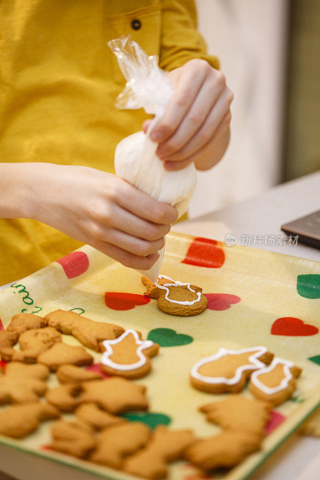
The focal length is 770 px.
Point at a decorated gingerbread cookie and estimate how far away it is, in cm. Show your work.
Pixel: (228, 369)
Opposite edges: (191, 382), (272, 354)
Span in the image = √((272 - 191)² + (382 - 354)²) = 86 px
Physical span ≈ 8.0 cm
Depth = focal length · physical span / span in the image = 770 · 8.0 / 86 = 71.6 cm
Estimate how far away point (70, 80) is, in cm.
101.0
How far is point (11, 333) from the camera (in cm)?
78.0
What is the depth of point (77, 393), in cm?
70.1
